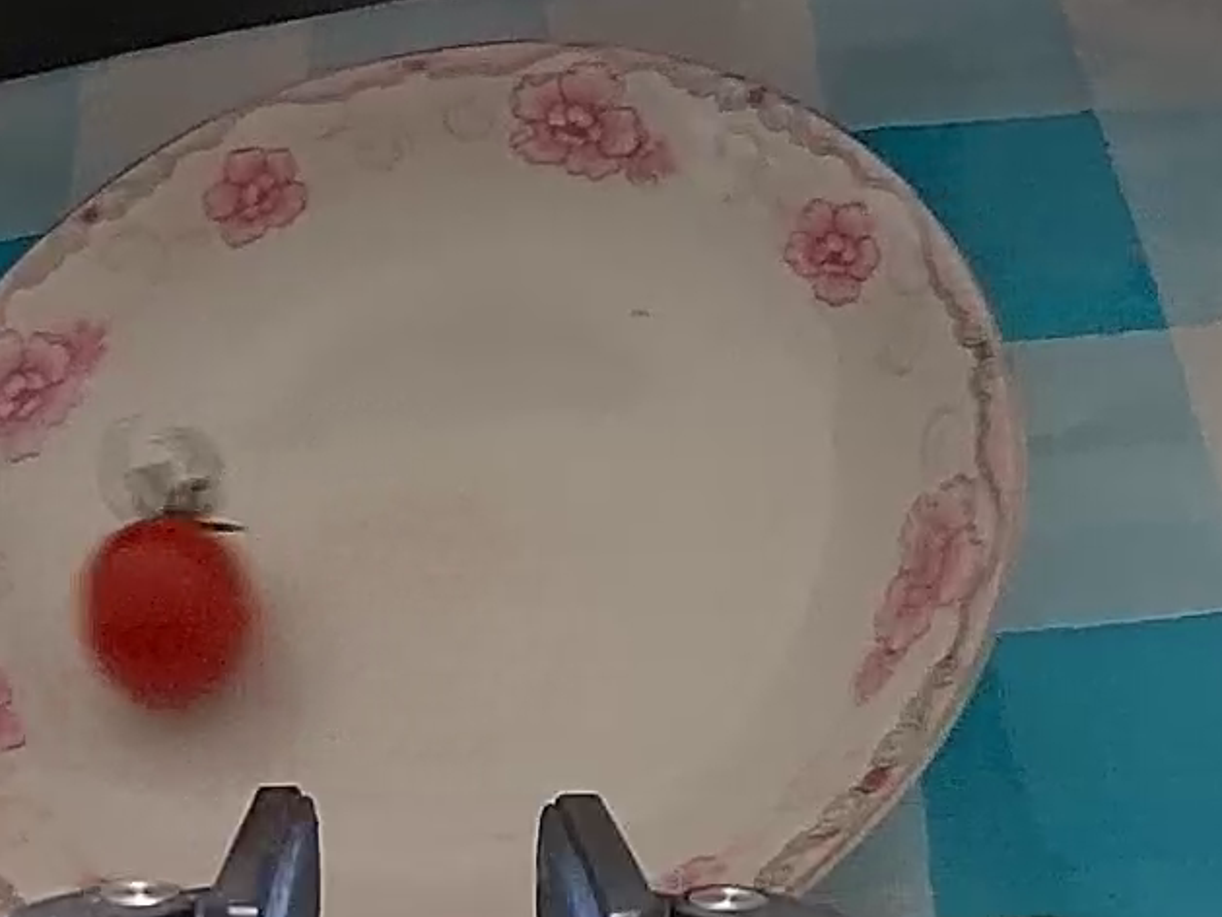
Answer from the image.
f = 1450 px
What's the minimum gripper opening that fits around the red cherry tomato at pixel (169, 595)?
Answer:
2.7 centimetres
